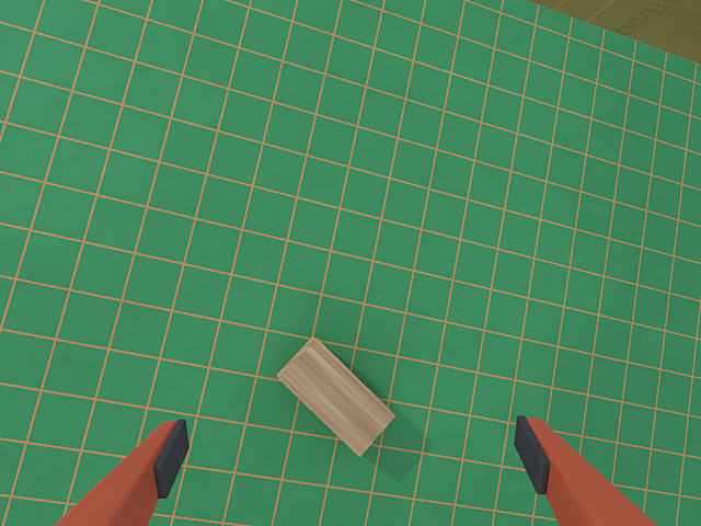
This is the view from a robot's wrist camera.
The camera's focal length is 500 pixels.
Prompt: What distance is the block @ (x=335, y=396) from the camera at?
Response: 186 millimeters

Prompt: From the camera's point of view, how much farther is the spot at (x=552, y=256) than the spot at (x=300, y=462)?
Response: 32 millimeters

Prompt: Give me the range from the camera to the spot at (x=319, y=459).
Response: 194 millimeters

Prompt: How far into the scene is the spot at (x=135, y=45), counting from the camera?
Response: 193 millimeters

